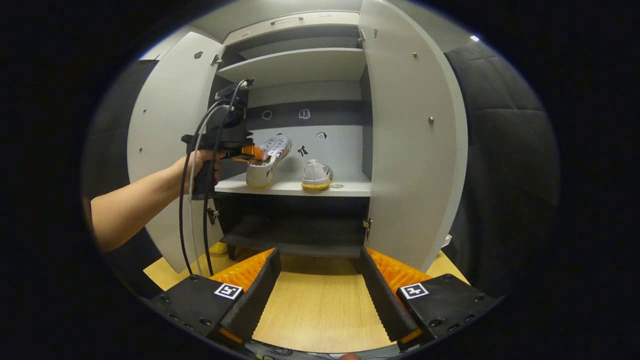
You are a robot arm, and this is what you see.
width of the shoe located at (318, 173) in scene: 7 centimetres.
